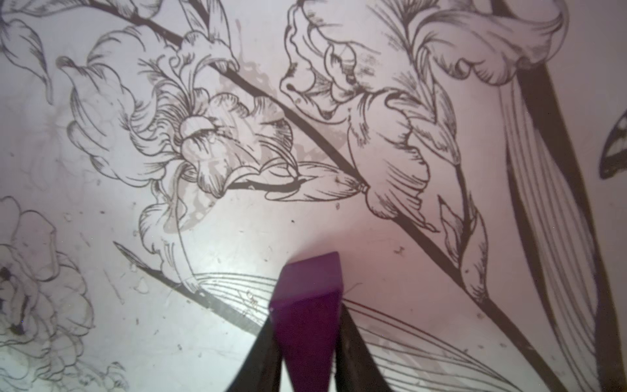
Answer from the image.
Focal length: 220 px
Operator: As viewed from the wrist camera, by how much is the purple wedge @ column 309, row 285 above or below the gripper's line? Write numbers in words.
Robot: Up: three centimetres.
